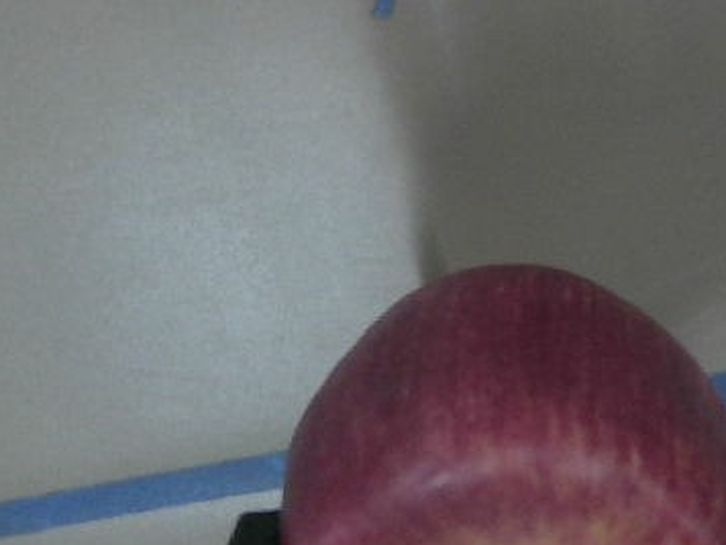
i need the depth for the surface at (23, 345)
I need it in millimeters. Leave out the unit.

229

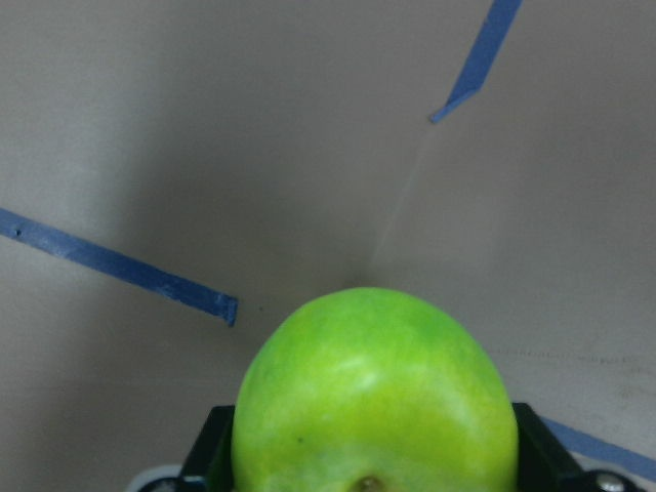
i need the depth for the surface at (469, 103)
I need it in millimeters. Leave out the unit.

181

